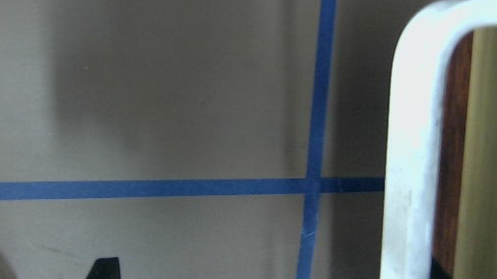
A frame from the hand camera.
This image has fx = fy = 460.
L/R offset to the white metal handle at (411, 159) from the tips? 1.7 in right
